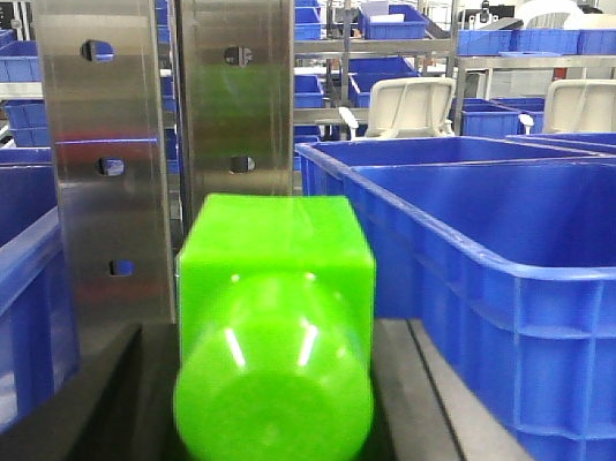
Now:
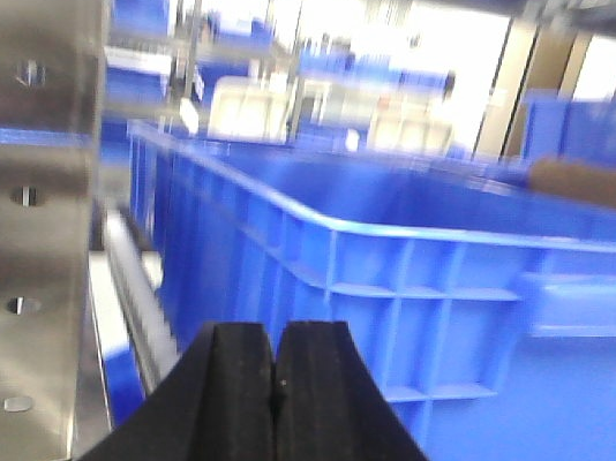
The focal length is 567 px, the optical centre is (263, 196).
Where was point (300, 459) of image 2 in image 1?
on the gripper
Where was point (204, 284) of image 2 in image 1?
[388, 308]
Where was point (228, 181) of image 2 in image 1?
[402, 212]
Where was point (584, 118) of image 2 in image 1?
out of view
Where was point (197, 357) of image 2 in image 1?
on the gripper
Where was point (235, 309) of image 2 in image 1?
hidden
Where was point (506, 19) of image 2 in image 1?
out of view
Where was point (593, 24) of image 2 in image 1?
out of view
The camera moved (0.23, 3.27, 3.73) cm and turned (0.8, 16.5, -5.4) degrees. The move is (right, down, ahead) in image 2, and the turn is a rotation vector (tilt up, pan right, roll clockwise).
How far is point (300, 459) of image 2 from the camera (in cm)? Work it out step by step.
Same point in image 1: it moves with the camera, so can't triangulate
Estimated depth: about 7.3 cm
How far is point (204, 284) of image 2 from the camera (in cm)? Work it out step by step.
Same point in image 1: (388, 308)
Lens distortion: small
Without the rotation = (388, 308) rotated by (-0.8, -16.5, 5.4) degrees = (212, 318)
Disparity in y = 318 - 284 = 34 px
Pixels from centre = 318 - 196 = 122 px
Depth = (focal length * move down - pixels from centre * move ahead) / disparity = (567 * 3.27 - 122 * 3.73) / 34 = (1854.09 - 455.06) / 34 = 1399.03 / 34 = 41.1 cm
